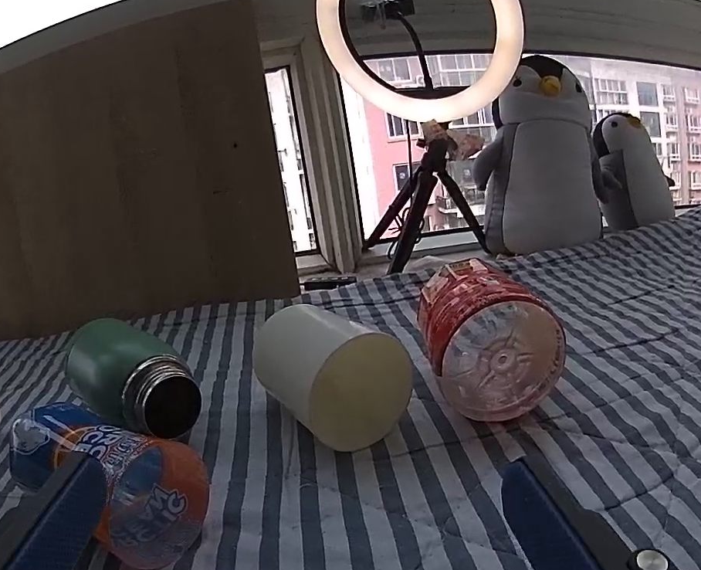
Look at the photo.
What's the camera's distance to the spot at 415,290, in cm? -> 54.0
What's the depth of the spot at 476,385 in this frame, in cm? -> 27.8
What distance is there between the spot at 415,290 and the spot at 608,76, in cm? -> 57.0
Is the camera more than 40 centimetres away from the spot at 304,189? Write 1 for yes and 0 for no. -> 1
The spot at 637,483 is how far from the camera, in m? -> 0.206
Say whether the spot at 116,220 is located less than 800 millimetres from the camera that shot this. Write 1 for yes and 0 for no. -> 1
